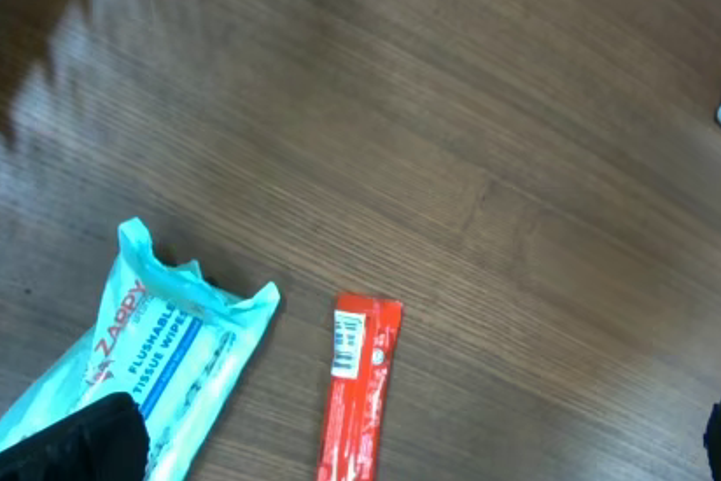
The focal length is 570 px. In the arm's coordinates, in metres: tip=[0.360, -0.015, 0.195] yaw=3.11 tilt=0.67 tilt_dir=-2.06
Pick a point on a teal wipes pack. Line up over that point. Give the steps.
Teal wipes pack: at (167, 347)
Where the gripper would land: (292, 339)
Offset right in the image ≈ -0.056 m
Offset up in the image ≈ -0.001 m
Image right, in the arm's axes = (cos(yaw), sin(yaw)) = (cos(3.11), sin(3.11)) = (-1.000, 0.032)
Image up, in the arm's axes = (-sin(yaw), cos(yaw)) = (-0.032, -1.000)
Move = offset right · image right + offset up · image up = -0.056 · (-1.000, 0.032) + (-0.001) · (-0.032, -1.000) = (0.056, -0.001) m
Target = tip + move = (0.360, -0.015) + (0.056, -0.001) = (0.416, -0.016) m
Distance to move = √(0.056² + (-0.001)²) = 0.056 m
Lined up before the move (within 0.02 m)? 0.056 ≥ 0.02, so no
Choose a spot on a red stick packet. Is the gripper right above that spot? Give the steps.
Red stick packet: at (368, 317)
Where the gripper would land: (292, 339)
Offset right in the image ≈ 0.038 m
Offset up in the image ≈ 0.011 m
Image right, in the arm's axes = (cos(yaw), sin(yaw)) = (cos(3.11), sin(3.11)) = (-1.000, 0.032)
Image up, in the arm's axes = (-sin(yaw), cos(yaw)) = (-0.032, -1.000)
Move = offset right · image right + offset up · image up = 0.038 · (-1.000, 0.032) + 0.011 · (-0.032, -1.000) = (-0.038, -0.010) m
Target = tip + move = (0.360, -0.015) + (-0.038, -0.010) = (0.322, -0.025) m
Distance to move = √((-0.038)² + (-0.010)²) = 0.039 m
Lined up (within 0.02 m)? 0.039 ≥ 0.02, so no
